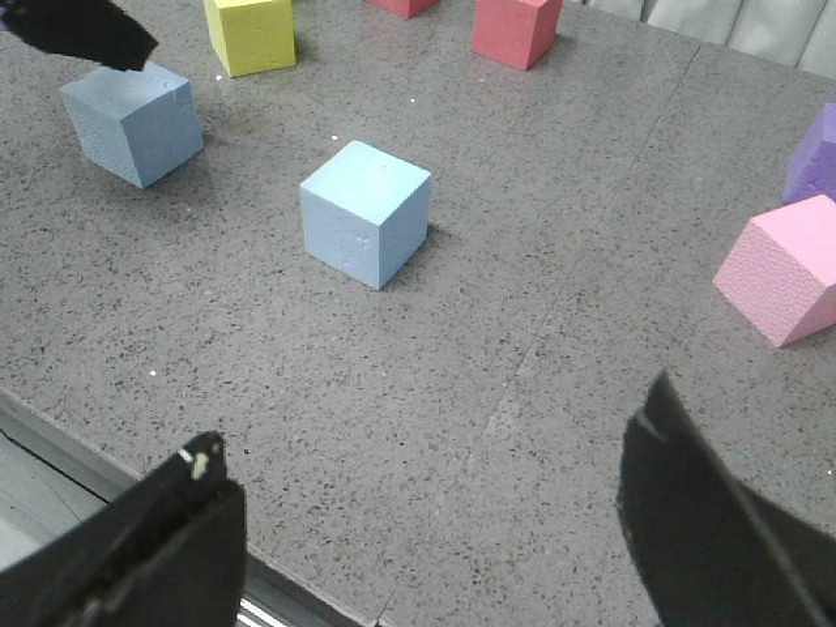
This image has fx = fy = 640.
Input: How far in front of the tool tip does the resting block at (367, 199) sit along the tool axis, ignoring sideways offset? Use a full sentence.
Output: The resting block at (367, 199) lies ahead of the gripper tips, along the gripper axis, by 282 millimeters.
Input: Measure the sideways offset of the resting block at (367, 199) from the jaws. Use a full sentence.
Output: The lateral move that lines the hand up with the resting block at (367, 199) is 33 millimeters left.
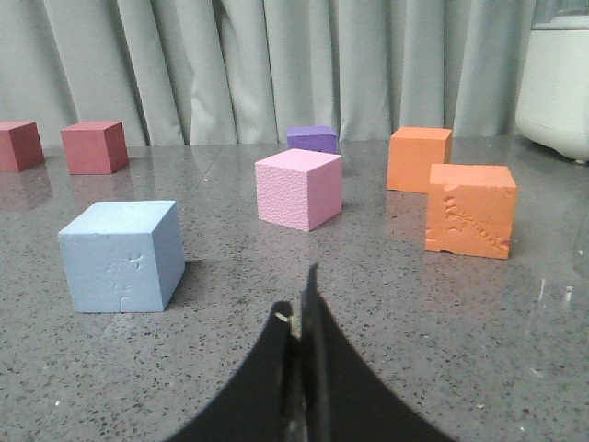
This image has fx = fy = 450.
Input: How far in front of the tool tip does the purple cube at (319, 138) sit along the tool axis, ignoring sideways offset? Use a full sentence.
Output: The purple cube at (319, 138) lies ahead of the gripper tips, along the gripper axis, by 439 millimeters.
Input: Measure the sideways offset of the resting block at (121, 248) from the jaws. Use a full sentence.
Output: The lateral move that lines the hand up with the resting block at (121, 248) is 113 millimeters left.
